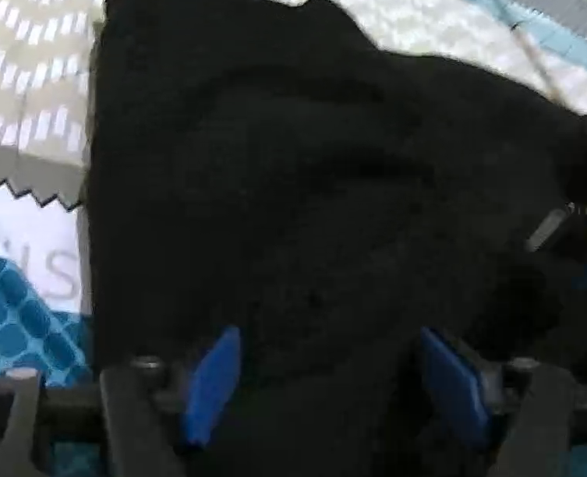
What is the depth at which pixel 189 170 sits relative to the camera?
0.183m

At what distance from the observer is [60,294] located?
0.168m

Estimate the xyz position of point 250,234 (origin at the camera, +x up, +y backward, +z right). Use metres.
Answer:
(0.001, -0.176, -0.013)

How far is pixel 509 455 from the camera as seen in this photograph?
70mm

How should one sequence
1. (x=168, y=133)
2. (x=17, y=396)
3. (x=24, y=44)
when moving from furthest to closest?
(x=24, y=44), (x=168, y=133), (x=17, y=396)

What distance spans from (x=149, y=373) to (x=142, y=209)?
0.279 ft

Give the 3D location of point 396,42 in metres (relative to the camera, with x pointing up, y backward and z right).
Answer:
(0.130, -0.369, 0.068)

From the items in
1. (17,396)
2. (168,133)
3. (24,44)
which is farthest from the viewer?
(24,44)

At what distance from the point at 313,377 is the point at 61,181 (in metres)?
0.109

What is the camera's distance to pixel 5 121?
0.195 m

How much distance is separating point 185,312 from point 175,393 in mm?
62

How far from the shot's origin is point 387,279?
0.594 ft

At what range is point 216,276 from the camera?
0.167 metres

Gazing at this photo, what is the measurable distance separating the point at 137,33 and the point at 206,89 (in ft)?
0.147

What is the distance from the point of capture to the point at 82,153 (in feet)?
0.665

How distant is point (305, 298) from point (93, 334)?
6.2cm

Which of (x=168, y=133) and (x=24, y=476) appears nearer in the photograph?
(x=24, y=476)

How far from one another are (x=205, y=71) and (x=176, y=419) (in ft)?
0.502

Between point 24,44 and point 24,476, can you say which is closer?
point 24,476

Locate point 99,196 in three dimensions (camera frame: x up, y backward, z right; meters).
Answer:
(0.013, -0.175, -0.061)

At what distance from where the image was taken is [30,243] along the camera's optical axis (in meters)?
0.172

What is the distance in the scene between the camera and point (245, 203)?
18.1 cm

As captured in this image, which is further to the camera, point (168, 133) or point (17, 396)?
point (168, 133)
